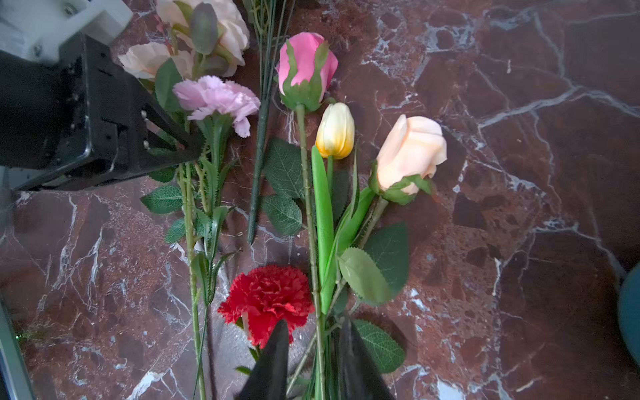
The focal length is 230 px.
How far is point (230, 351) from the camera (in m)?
0.203
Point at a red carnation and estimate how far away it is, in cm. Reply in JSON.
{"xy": [266, 301], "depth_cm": 15.7}
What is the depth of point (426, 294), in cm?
18.4
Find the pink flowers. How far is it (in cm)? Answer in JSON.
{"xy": [219, 97], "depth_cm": 17.7}
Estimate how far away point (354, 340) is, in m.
0.079
